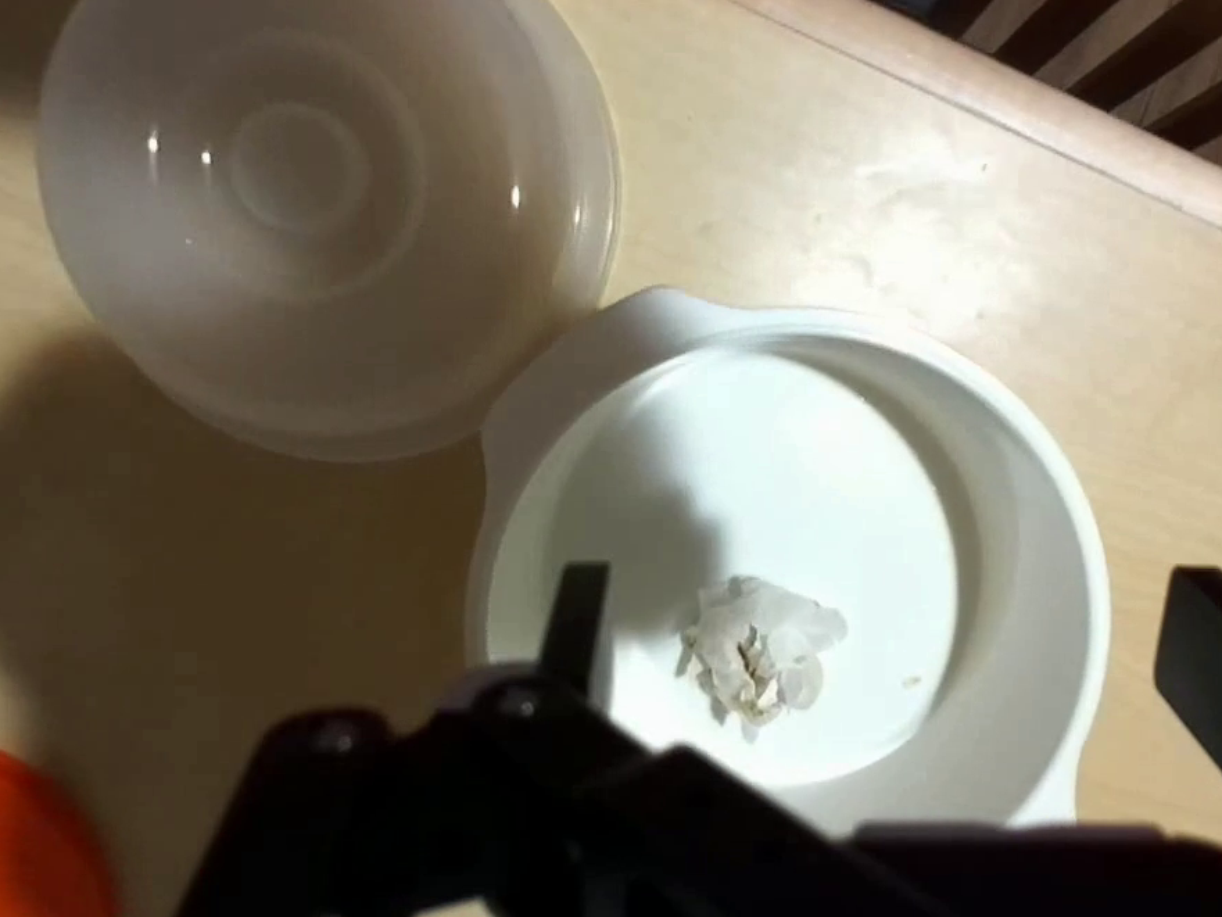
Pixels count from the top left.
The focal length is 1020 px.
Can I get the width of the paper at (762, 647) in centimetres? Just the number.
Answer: 6.1
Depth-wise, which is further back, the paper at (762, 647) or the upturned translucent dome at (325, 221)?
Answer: paper
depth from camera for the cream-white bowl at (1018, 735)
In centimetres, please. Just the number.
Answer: 36.9
